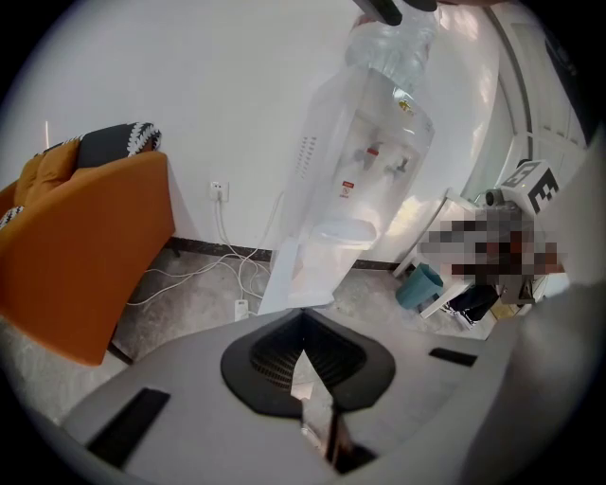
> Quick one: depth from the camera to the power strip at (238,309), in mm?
533 mm, roughly.
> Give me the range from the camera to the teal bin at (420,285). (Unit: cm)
That's 72.7 cm.
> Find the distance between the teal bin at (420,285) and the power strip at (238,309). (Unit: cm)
103.2 cm
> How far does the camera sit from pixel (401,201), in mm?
384 mm.
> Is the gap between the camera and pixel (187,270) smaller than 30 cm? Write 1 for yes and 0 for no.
0
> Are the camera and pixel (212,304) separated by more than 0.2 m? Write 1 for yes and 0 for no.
1
